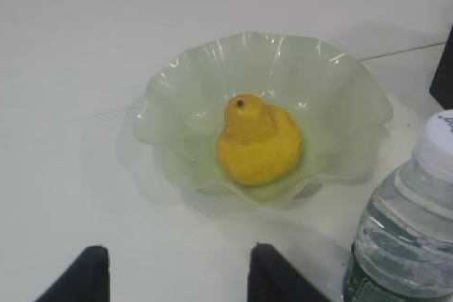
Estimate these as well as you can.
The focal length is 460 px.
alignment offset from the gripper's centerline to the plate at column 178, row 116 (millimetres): 4 right / 55 down
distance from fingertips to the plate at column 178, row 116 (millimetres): 351
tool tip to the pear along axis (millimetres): 254
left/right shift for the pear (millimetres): 68 right
